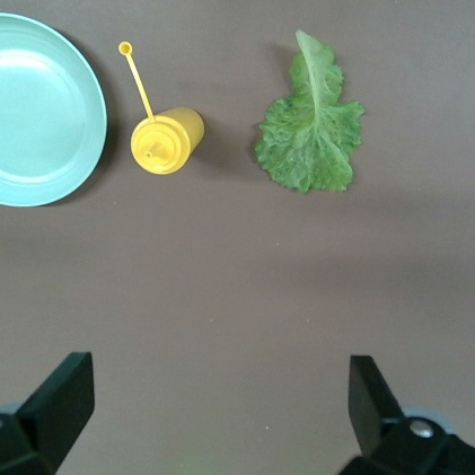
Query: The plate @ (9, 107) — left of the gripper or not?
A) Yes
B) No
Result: A
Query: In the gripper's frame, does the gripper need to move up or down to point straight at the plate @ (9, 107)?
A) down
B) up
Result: B
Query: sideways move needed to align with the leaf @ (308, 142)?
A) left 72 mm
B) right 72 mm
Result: B
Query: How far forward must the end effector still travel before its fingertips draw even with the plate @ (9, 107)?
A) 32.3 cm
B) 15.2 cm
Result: A
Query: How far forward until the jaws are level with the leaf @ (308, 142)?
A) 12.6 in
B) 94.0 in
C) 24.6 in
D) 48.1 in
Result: A
